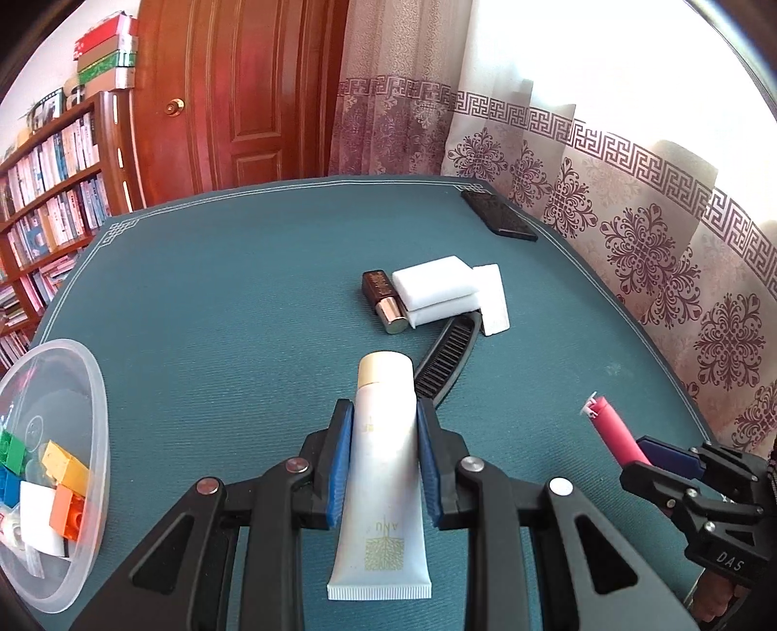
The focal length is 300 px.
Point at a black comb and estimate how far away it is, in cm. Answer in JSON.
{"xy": [435, 375], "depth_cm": 19.2}
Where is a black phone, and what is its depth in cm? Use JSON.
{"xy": [498, 215], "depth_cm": 41.4}
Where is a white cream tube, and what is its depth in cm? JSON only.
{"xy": [381, 551], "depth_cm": 8.1}
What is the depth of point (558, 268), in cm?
34.1
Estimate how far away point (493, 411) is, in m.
0.192
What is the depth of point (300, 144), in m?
0.941
